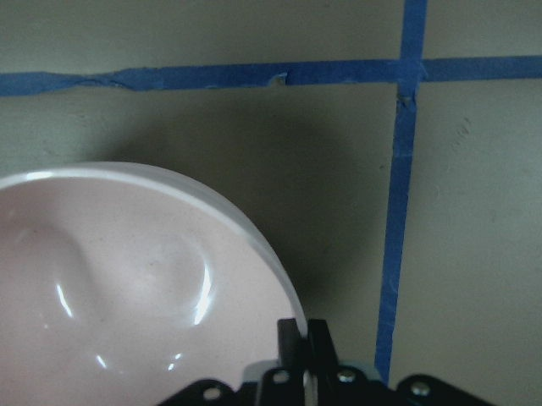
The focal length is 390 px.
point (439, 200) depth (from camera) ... 0.20 metres
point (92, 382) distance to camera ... 0.20 metres
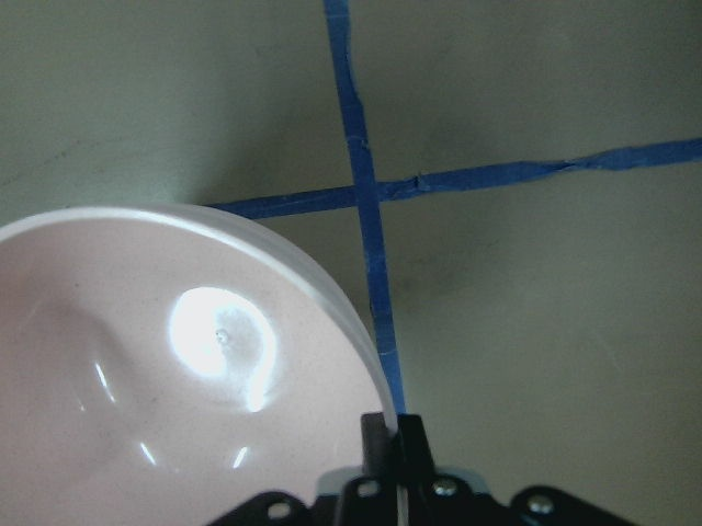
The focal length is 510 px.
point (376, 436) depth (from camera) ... 0.14 metres
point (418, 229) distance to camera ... 0.24 metres
